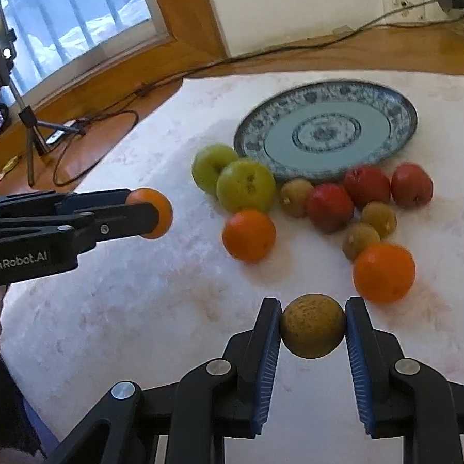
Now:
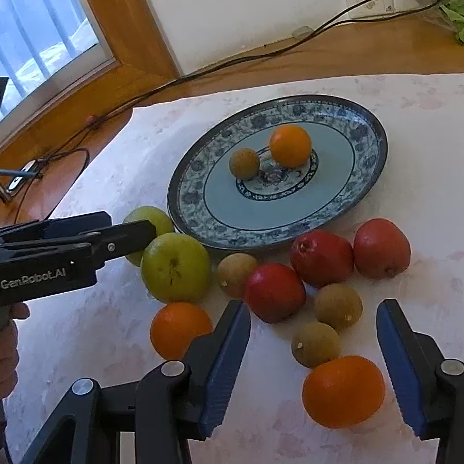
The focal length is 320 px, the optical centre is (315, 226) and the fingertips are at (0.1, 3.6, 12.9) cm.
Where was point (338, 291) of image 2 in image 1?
[380, 206]
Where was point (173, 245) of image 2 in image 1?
[249, 165]
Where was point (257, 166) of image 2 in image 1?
[310, 128]
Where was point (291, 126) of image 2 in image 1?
[338, 103]
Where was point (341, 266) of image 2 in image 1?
[382, 192]
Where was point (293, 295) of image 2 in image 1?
[345, 207]
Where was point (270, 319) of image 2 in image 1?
[326, 228]
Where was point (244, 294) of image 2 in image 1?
[306, 208]
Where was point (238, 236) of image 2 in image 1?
[296, 173]
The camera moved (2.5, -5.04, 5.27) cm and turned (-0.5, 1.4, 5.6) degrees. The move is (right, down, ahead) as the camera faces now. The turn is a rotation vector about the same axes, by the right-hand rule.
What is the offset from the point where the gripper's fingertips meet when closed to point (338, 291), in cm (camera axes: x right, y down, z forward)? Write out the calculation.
Match in image 1: (380, 206)
Lens distortion: small
Corrected for the turn = (380, 206) rotated by (0.5, -1.4, -5.6) degrees = (370, 197)
Shift in y = 197 - 291 = -94 px
Pixels from centre = 197 - 226 = -29 px
Depth = (focal length * move down - pixels from centre * move ahead) / shift = (320 * (-5.04) - (-29) * 5.27) / (-94) = (-1612.8 - (-152.83)) / (-94) = -1459.97 / (-94) = 15.5 cm
Right of the camera = (x - centre x) * depth / focal length = (338 - 315) * 15.5 / 320 = 1.1 cm
Down from the camera = (y - centre y) * depth / focal length = (291 - 226) * 15.5 / 320 = 3.1 cm
From the fingertips = (right, down, depth) - fingertips = (1.1, 3.1, 15.5) - (0.1, 3.6, 12.9) = (1.0, -0.5, 2.6) cm
Would the fingertips close on that exact spot? no
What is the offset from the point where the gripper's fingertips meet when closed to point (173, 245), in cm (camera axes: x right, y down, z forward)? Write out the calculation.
Match in image 1: (249, 165)
Lens distortion: significant, but it mostly cancels in the depth
Corrected for the turn = (249, 165) rotated by (0.5, -1.4, -5.6) degrees = (235, 169)
Shift in y = 169 - 245 = -76 px
Pixels from centre = 169 - 226 = -57 px
Depth = (focal length * move down - pixels from centre * move ahead) / shift = (320 * (-5.04) - (-57) * 5.27) / (-76) = (-1612.8 - (-300.39)) / (-76) = -1312.41 / (-76) = 17.3 cm
Right of the camera ≈ -8.2 cm
Down from the camera ≈ 1.1 cm
From the fingertips = (right, down, depth) - fingertips = (-8.2, 1.1, 17.3) - (0.1, 3.6, 12.9) = (-8.3, -2.5, 4.4) cm
Would the fingertips close on that exact spot? no
